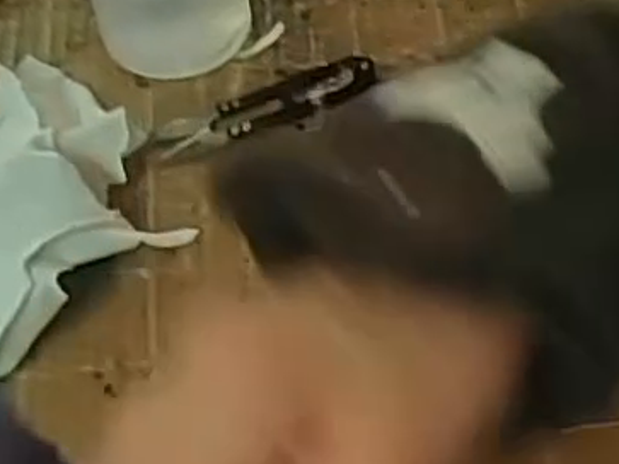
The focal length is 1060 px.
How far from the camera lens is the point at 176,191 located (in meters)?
0.444

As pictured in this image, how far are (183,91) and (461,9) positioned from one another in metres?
0.131

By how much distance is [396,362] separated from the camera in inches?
9.25

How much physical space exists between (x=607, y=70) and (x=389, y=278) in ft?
0.271

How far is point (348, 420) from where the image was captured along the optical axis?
0.773ft

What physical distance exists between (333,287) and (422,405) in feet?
0.110

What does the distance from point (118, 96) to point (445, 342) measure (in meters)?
0.277

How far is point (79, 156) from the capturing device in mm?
433

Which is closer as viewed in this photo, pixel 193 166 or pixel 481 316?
pixel 481 316

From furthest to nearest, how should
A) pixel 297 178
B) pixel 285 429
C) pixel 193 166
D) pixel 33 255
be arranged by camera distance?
pixel 193 166 > pixel 33 255 > pixel 297 178 > pixel 285 429

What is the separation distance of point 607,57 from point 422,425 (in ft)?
0.350

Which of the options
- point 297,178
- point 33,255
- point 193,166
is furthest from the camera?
point 193,166

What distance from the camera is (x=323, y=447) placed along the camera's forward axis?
0.235 m

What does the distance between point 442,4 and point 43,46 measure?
0.593 ft

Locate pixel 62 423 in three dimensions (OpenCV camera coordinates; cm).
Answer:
(-8.8, 6.9, 39.0)

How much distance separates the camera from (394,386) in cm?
23.6

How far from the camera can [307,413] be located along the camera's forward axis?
0.770 feet

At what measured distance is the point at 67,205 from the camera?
41.5 cm

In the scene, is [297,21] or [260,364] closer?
[260,364]

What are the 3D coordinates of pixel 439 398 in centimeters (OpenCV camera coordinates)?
(2.9, 3.8, 23.8)

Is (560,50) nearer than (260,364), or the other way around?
(260,364)

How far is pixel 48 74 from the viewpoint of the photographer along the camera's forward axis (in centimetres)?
48.3

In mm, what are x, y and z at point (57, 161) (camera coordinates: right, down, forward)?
(-96, -27, 422)
